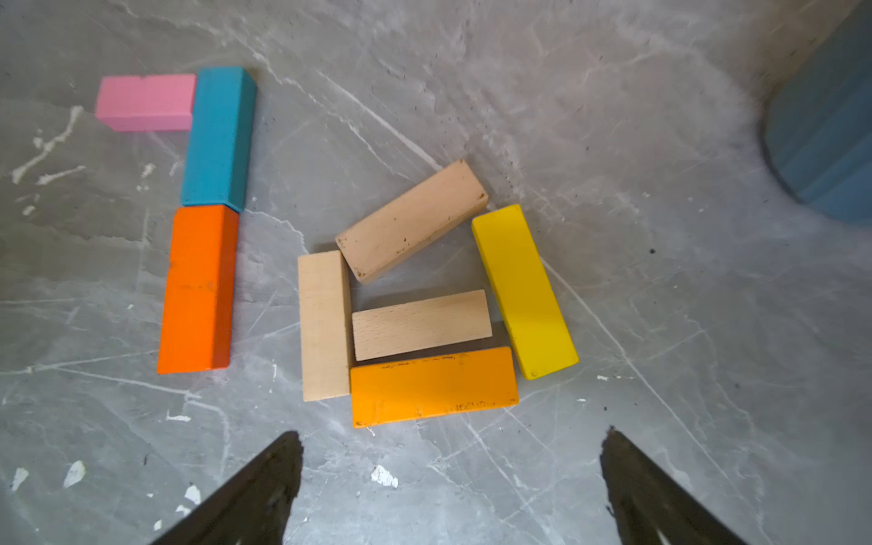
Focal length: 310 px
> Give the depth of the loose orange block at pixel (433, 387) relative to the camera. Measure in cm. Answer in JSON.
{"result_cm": 16.8}
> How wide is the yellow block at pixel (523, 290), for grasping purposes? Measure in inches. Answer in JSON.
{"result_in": 1.3}
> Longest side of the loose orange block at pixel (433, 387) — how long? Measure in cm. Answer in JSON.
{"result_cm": 8.9}
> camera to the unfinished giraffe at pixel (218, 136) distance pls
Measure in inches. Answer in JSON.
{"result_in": 7.7}
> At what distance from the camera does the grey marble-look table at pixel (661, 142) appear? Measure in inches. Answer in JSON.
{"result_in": 8.5}
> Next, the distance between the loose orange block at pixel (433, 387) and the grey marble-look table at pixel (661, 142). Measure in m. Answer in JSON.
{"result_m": 0.220}
